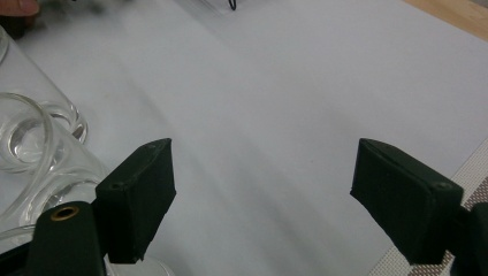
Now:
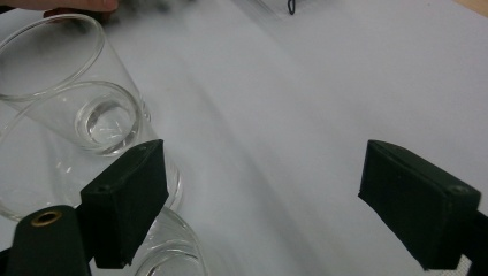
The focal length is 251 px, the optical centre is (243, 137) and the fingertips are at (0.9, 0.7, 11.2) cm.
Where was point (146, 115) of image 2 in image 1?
[82, 127]
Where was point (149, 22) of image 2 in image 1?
[80, 25]
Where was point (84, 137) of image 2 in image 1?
[8, 159]
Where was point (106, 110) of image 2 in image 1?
[31, 127]
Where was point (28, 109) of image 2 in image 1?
out of view
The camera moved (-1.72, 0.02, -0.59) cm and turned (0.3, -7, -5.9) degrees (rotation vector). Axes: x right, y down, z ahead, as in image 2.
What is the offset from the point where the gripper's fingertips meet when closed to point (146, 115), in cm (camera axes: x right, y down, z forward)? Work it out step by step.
Same point in image 1: (82, 127)
Lens distortion: small
Without the rotation = (82, 127) rotated by (-0.3, 7, 5.9) degrees = (124, 115)
Disparity in x = 124 − 146 = -22 px
Pixels from centre = 124 − 243 = -119 px
Depth = (focal length × move right − pixels from centre × move ahead) ÷ disparity = (251 × (-1.72) − (-119) × (-0.59)) ÷ (-22) = (-431.72 − 70.21) ÷ (-22) = -501.93 ÷ (-22) = 22.8 cm
Right of the camera = (x − centre x) × depth ÷ focal length = (146 − 243) × 22.8 ÷ 251 = -8.8 cm
Down from the camera = (y − centre y) × depth ÷ focal length = (115 − 137) × 22.8 ÷ 251 = -2.0 cm
Offset = (right, down, depth) − fingertips = (-8.8, -2.0, 22.8) − (0.9, 0.7, 11.2) = (-9.7, -2.7, 11.6) cm
Would the fingertips close on that exact spot? no
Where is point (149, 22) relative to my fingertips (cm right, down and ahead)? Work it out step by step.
Same point in image 1: (80, 25)
Lens distortion: small
Without the rotation = (80, 25) rotated by (-0.3, 7, 5.9) degrees = (132, 20)
Disparity in x = 132 − 149 = -17 px
Pixels from centre = 132 − 243 = -111 px
Depth = (focal length × move right − pixels from centre × move ahead) ÷ disparity = (251 × (-1.72) − (-111) × (-0.59)) ÷ (-17) = (-431.72 − 65.49) ÷ (-17) = -497.21 ÷ (-17) = 29.2 cm
Right of the camera ≈ -11.1 cm
Down from the camera ≈ -13.6 cm
Offset = (right, down, depth) − fingertips = (-11.1, -13.6, 29.2) − (0.9, 0.7, 11.2) = (-12.0, -14.3, 18.0) cm
Would the fingertips close on that exact spot? no
